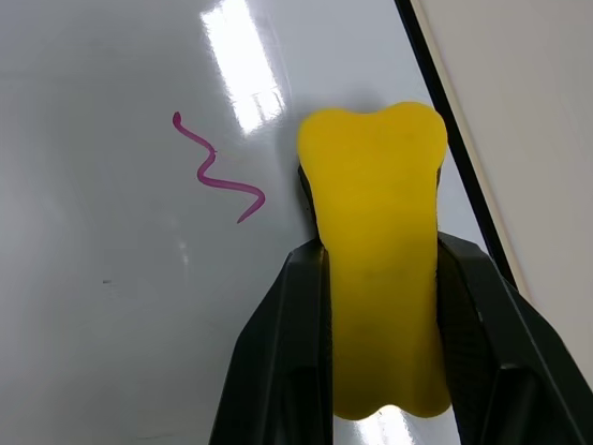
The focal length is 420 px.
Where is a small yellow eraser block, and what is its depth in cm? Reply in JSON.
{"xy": [370, 164], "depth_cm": 9.2}
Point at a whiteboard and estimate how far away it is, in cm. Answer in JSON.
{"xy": [134, 277], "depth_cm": 10.8}
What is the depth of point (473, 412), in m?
0.070
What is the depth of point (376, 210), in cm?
9.0
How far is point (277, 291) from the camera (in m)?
0.076
